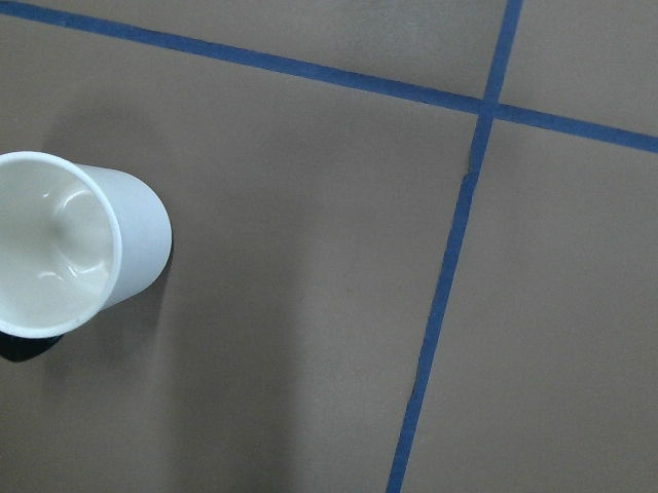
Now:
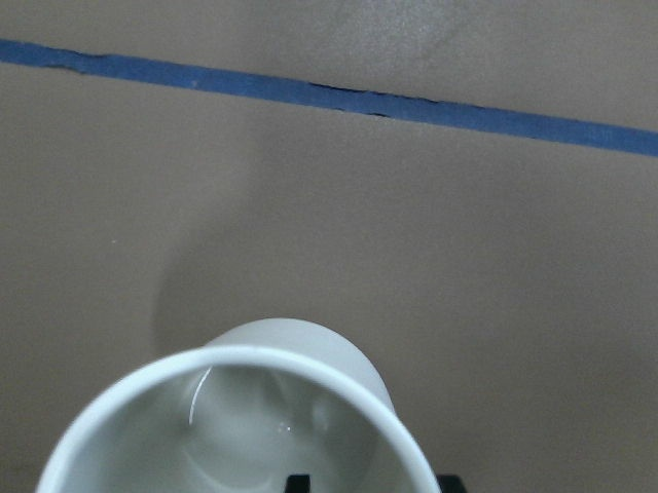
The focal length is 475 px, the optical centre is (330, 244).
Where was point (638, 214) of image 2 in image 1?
[324, 120]
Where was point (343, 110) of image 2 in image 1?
[150, 44]
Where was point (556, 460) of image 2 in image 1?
[267, 262]
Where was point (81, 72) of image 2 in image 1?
out of view
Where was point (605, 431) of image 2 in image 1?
[296, 247]
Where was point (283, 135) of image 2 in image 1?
[114, 58]
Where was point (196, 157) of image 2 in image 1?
[62, 69]
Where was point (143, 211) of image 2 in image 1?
[31, 100]
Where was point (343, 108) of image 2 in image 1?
[150, 43]
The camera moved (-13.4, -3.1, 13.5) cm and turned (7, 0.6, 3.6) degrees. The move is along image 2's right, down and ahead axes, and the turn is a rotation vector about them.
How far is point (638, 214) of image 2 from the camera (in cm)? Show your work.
Same point in image 1: (324, 120)
Lens distortion: small
Corrected for the turn = (324, 120) rotated by (-7, -0.6, -3.6) degrees = (313, 181)
Disparity in x = 313 − 638 = -325 px
Pixels from centre = 313 − 330 = -17 px
Depth = (focal length × move right − pixels from centre × move ahead) / disparity = (475 × (-13.4) − (-17) × 13.5) / (-325) = (-6365 − (-229.5)) / (-325) = -6135.5 / (-325) = 18.9 cm
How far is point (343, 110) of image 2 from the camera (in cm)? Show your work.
Same point in image 1: (150, 44)
Lens distortion: small
Corrected for the turn = (150, 44) rotated by (-7, -0.6, -3.6) degrees = (142, 120)
Disparity in x = 142 − 343 = -201 px
Pixels from centre = 142 − 330 = -188 px
Depth = (focal length × move right − pixels from centre × move ahead) / disparity = (475 × (-13.4) − (-188) × 13.5) / (-201) = (-6365 − (-2538)) / (-201) = -3827 / (-201) = 19.0 cm
